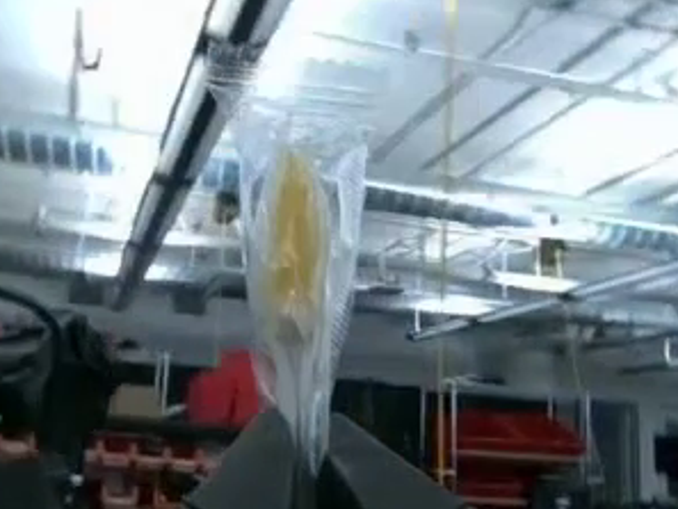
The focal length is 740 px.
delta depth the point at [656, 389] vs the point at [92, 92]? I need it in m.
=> 1.84 m
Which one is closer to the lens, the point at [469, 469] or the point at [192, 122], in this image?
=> The point at [192, 122]
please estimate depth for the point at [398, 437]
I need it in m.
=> 4.80 m
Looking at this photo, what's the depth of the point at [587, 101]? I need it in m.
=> 3.77 m
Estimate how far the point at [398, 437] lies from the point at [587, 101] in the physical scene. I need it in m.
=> 2.30 m
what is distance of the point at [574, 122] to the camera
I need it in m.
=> 3.94 m
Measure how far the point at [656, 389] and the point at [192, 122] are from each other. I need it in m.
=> 3.77 m
